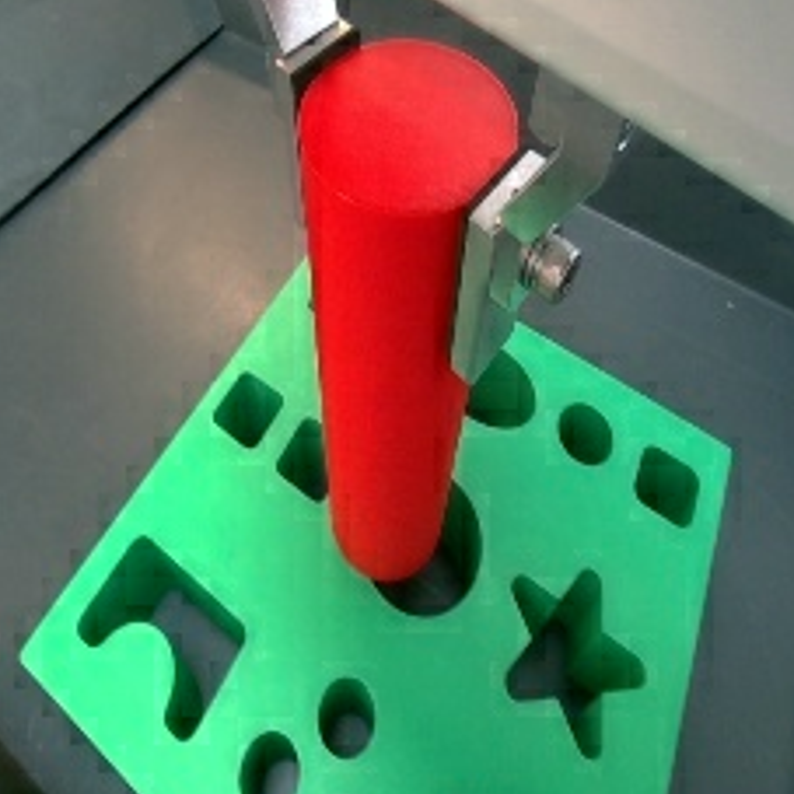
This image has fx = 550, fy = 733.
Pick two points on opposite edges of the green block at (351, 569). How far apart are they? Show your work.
True size ≈ 24.6 cm
Edge pixels: (115, 524), (692, 635)
Size in pixels = sqrt((692 - 115)^2 + (635 - 524)^2) = 588 px
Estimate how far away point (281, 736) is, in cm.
20.8
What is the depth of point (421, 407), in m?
0.150
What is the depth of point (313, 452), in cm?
28.2
